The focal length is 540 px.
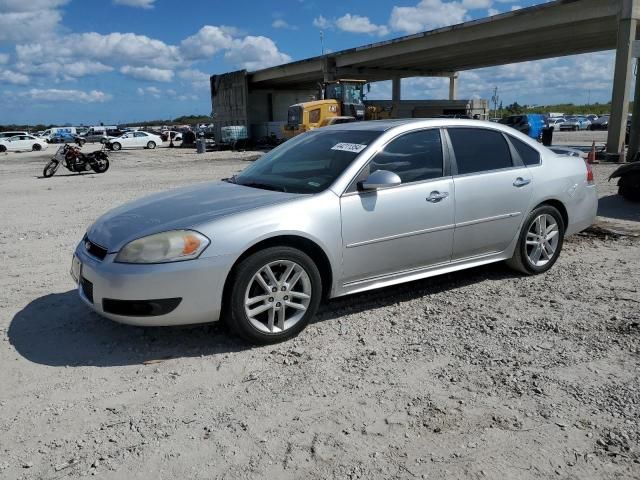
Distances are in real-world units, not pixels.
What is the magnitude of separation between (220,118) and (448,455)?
5392cm

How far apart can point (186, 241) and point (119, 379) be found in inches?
38.1

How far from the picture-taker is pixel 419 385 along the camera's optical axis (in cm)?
332

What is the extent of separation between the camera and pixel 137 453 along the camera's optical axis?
2.69 metres

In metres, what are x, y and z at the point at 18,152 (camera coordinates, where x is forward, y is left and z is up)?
(42.09, 23.40, 6.79)

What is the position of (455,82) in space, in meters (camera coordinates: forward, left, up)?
(48.41, -12.09, 14.05)

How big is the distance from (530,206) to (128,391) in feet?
12.7

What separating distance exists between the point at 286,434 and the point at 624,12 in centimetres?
2240

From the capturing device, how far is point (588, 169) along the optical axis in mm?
5836

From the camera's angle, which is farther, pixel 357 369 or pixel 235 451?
pixel 357 369

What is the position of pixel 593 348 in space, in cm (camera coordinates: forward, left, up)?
(377, -190, -75)

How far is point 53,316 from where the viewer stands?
4477 mm

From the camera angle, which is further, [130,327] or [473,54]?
[473,54]

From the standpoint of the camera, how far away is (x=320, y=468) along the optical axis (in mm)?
2561

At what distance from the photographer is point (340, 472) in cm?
253

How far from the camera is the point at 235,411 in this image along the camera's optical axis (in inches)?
121

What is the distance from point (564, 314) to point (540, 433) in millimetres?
1827

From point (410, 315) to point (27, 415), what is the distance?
9.09 feet

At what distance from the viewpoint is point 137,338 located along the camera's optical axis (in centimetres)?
402

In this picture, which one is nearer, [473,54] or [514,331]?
[514,331]

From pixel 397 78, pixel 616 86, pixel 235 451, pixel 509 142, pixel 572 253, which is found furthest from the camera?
pixel 397 78

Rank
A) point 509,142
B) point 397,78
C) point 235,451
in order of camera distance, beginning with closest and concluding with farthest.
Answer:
point 235,451, point 509,142, point 397,78

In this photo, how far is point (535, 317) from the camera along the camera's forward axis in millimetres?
4336
